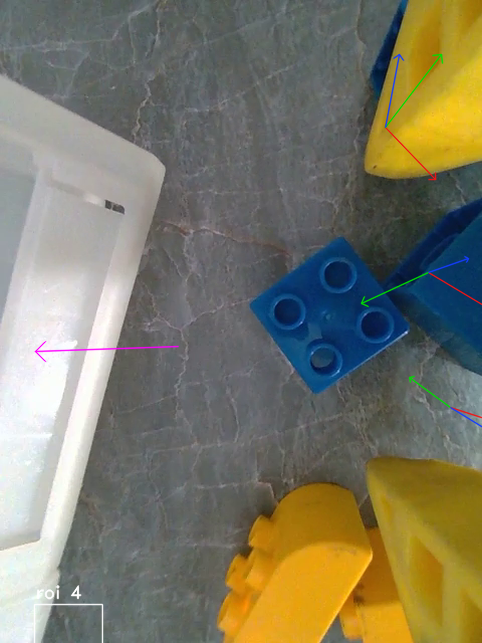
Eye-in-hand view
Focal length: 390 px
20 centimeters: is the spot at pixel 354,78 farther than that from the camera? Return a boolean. False
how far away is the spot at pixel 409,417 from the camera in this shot Around 12.4 centimeters
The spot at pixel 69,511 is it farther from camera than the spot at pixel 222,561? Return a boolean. False
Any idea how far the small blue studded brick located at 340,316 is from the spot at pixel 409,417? Around 4.7 centimeters
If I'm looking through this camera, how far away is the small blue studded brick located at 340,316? Around 10.4 centimeters
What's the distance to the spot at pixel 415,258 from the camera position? Around 11.5 centimeters
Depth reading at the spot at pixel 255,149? Around 12.4 centimeters
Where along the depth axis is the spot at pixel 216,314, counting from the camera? Around 12.9 centimeters
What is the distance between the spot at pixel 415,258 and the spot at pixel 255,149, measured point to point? Around 5.9 centimeters
